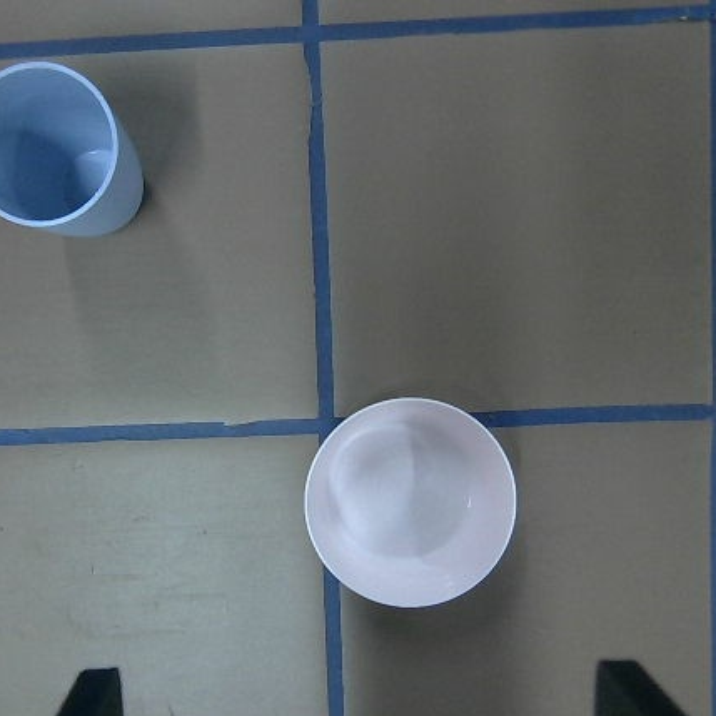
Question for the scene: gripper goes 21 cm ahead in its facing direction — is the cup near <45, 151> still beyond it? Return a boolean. True
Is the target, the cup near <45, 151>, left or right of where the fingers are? Left
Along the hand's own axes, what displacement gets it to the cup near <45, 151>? Left 16.0 cm, up 17.5 cm, forward 31.9 cm
